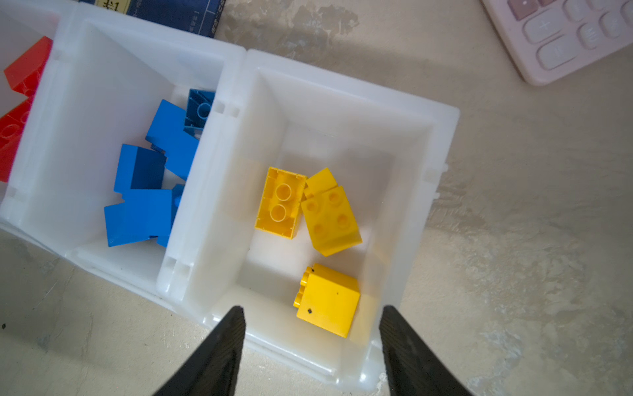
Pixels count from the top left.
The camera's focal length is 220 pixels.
(1) if the hand moves 28 centimetres straight ahead, does it still fall short of the small blue lego near (141,162)
Yes or no?
Solution: No
(2) Give me the side offset to the yellow brick near (280,207), measured from the fingertips. I need it in cm.
Solution: Left: 2.4 centimetres
(3) The gripper should point straight at the small blue lego near (141,162). How far must it move in each in-plane direction? I need it in cm.
Solution: Left: 14.4 centimetres, up: 2.5 centimetres
